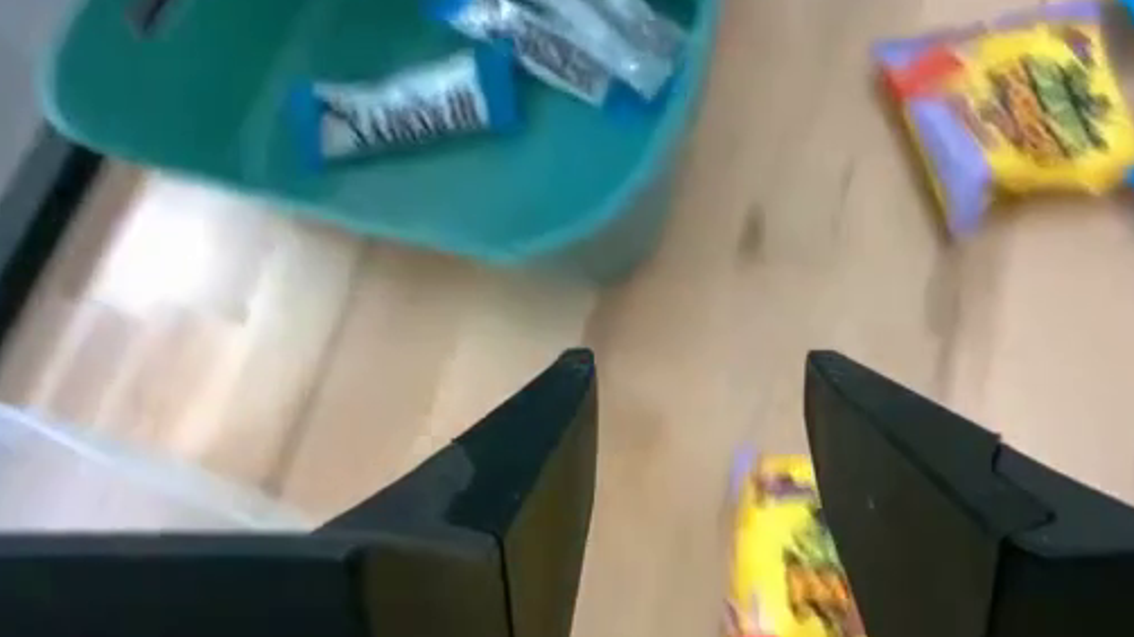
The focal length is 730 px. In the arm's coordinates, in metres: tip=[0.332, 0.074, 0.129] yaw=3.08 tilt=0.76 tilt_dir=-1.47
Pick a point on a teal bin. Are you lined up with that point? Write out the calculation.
Teal bin: pixel (396, 55)
Spot straight below the gripper: (735, 475)
Error right in the picture ≈ -0.130 m
Error up in the picture ≈ 0.167 m
Picture right, in the arm's axes = (cos(yaw), sin(yaw)) = (cos(3.08), sin(3.08)) = (-0.998, 0.062)
Picture up, in the arm's axes = (-sin(yaw), cos(yaw)) = (-0.062, -0.998)
Move = error right * picture right + error up * picture up = -0.130 * (-0.998, 0.062) + 0.167 * (-0.062, -0.998) = (0.119, -0.175) m
Target = tip + move = (0.332, 0.074) + (0.119, -0.175) = (0.451, -0.101) m
Distance to move = sqrt(0.119^2 + (-0.175)^2) = 0.212 m
Lined up (within 0.02 m)? 0.212 >= 0.02, so no
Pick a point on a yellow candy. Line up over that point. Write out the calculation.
Yellow candy: pixel (796, 568)
Spot straight below the gripper: (735, 475)
Error right in the picture ≈ 0.017 m
Error up in the picture ≈ -0.027 m
Picture right, in the arm's axes = (cos(yaw), sin(yaw)) = (cos(3.08), sin(3.08)) = (-0.998, 0.062)
Picture up, in the arm's axes = (-sin(yaw), cos(yaw)) = (-0.062, -0.998)
Move = error right * picture right + error up * picture up = 0.017 * (-0.998, 0.062) + (-0.027) * (-0.062, -0.998) = (-0.015, 0.028) m
Target = tip + move = (0.332, 0.074) + (-0.015, 0.028) = (0.317, 0.102) m
Distance to move = sqrt((-0.015)^2 + 0.028^2) = 0.032 m
Lined up to begin with (within 0.02 m)? 0.032 >= 0.02, so no
